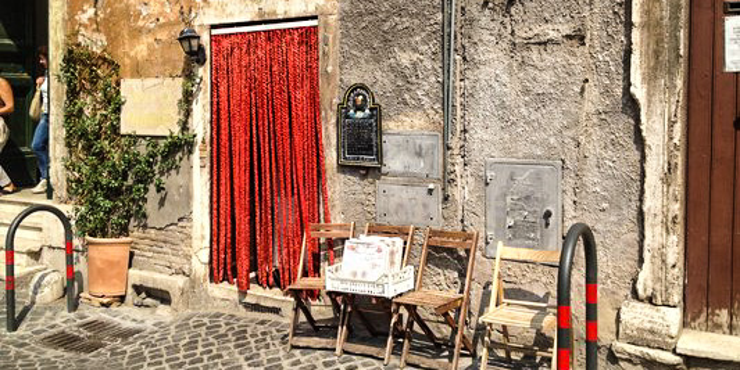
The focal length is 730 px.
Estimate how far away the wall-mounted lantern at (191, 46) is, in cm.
705.9
